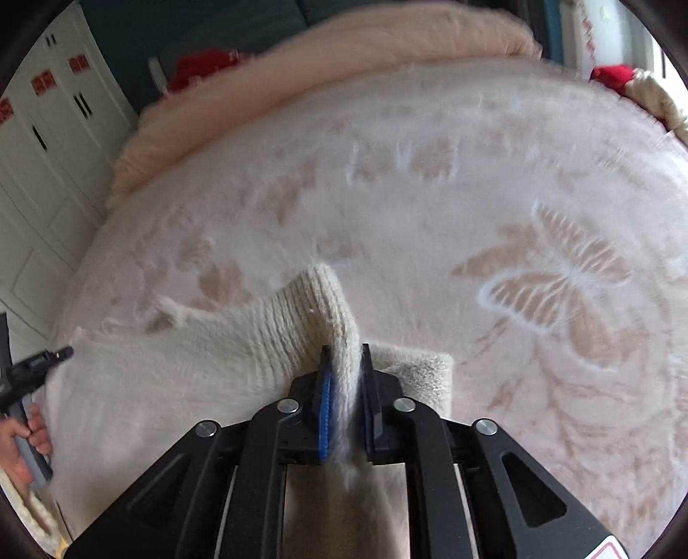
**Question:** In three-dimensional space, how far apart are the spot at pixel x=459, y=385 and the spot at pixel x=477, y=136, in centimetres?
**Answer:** about 26 cm

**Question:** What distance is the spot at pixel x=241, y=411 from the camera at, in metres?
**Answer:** about 0.13 m

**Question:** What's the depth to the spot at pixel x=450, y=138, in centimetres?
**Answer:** about 24 cm

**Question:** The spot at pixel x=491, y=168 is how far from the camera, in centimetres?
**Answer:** about 19 cm

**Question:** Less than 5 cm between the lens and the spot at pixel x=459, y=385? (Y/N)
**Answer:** N

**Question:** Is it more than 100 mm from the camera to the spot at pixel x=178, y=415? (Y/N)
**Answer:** Y

